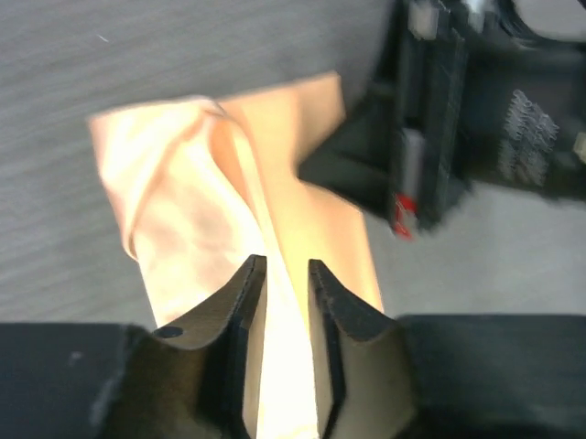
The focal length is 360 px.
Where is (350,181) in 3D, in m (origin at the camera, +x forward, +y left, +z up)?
(0.201, -0.031, 0.022)

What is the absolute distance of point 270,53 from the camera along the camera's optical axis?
0.758ft

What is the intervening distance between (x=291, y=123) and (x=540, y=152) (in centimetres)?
14.8

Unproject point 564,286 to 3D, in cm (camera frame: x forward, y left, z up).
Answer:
(26.1, -19.9, -4.8)

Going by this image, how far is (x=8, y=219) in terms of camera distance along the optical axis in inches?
9.19

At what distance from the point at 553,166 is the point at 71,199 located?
26.0cm

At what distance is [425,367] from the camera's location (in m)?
0.032

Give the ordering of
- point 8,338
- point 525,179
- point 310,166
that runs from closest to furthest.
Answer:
point 8,338 → point 525,179 → point 310,166

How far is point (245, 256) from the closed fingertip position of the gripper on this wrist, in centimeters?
9.6

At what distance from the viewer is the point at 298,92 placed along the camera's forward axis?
9.22 inches

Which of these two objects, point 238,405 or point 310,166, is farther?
point 310,166

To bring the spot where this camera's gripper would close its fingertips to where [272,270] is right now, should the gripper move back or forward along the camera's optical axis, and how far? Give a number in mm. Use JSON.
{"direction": "forward", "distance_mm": 94}

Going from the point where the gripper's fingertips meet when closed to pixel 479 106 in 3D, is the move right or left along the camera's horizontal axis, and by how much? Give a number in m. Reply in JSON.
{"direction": "right", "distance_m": 0.071}

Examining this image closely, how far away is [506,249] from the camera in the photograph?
0.837 feet

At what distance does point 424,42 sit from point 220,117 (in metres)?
0.132

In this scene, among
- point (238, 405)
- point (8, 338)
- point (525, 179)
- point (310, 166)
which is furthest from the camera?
point (310, 166)

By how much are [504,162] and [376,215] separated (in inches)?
2.66

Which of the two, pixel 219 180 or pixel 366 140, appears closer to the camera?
pixel 366 140

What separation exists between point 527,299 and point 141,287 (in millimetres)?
276

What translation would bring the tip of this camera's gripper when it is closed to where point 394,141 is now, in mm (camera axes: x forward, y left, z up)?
(2, -46, 52)

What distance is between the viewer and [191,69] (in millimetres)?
230

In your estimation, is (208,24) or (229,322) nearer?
(229,322)

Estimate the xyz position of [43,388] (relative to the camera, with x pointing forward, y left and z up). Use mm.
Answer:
(30, 21, -14)

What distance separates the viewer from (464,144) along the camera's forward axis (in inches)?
5.42

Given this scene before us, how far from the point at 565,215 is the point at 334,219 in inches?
6.59

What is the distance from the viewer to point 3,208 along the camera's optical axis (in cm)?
23.2

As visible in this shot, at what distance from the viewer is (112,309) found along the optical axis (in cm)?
24.4
